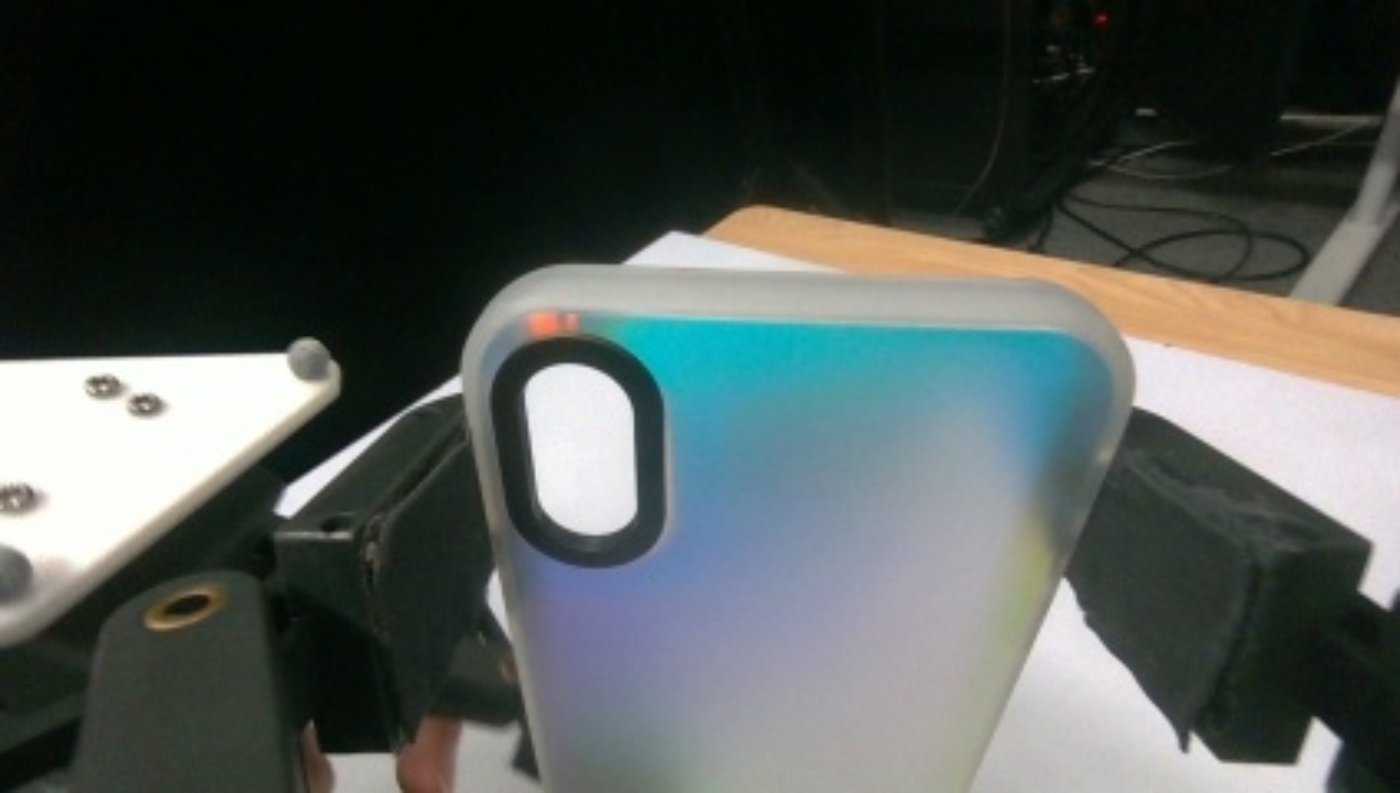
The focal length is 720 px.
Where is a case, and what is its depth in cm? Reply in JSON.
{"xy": [794, 546], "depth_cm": 8.2}
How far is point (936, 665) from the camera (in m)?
0.09
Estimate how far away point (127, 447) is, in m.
0.10
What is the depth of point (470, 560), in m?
0.08
